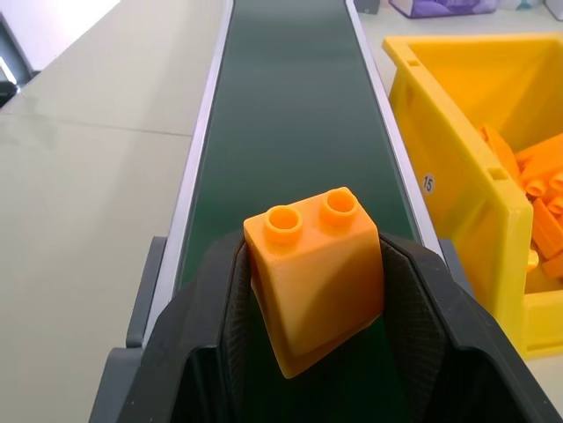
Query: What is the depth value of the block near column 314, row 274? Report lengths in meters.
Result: 0.084 m
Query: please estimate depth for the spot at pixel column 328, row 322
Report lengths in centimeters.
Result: 9.1 cm
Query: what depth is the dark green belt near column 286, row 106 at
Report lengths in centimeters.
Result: 16.8 cm
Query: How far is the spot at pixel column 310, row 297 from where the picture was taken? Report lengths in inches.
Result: 3.4 in
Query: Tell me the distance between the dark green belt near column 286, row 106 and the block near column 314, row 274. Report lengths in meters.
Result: 0.107 m
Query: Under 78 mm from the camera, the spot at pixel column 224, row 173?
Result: nope
